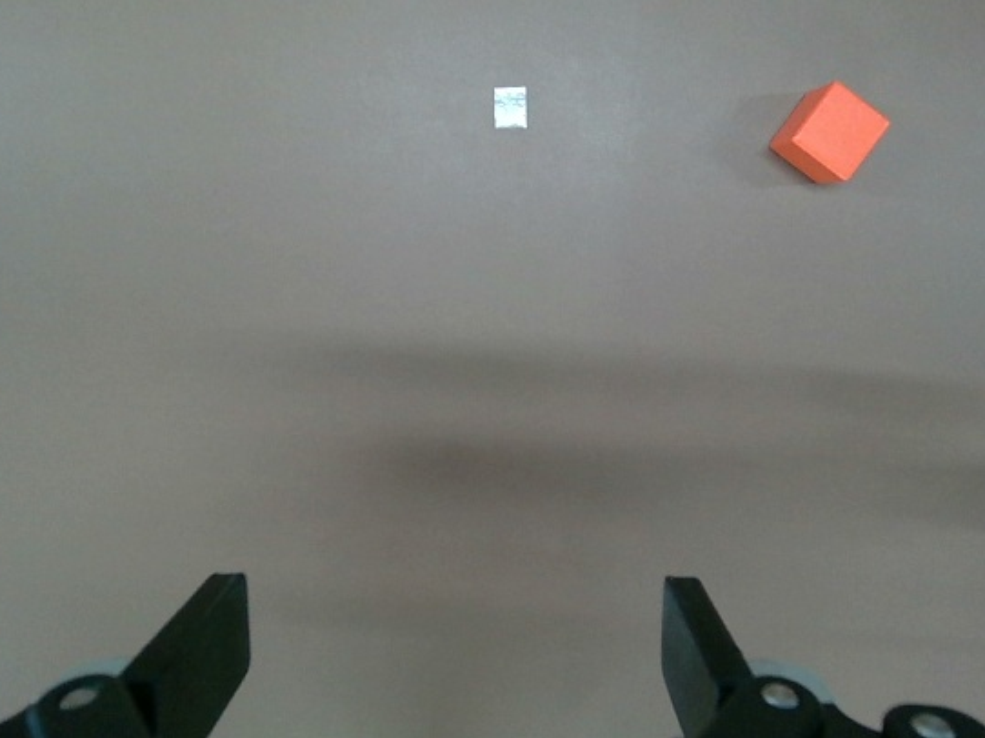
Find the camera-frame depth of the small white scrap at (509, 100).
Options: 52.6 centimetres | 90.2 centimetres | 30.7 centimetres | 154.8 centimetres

52.6 centimetres

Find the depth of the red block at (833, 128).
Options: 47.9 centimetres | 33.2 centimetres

47.9 centimetres

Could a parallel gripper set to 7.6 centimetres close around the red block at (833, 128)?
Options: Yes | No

Yes

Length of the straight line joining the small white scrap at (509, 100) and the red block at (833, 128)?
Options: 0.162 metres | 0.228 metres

0.228 metres

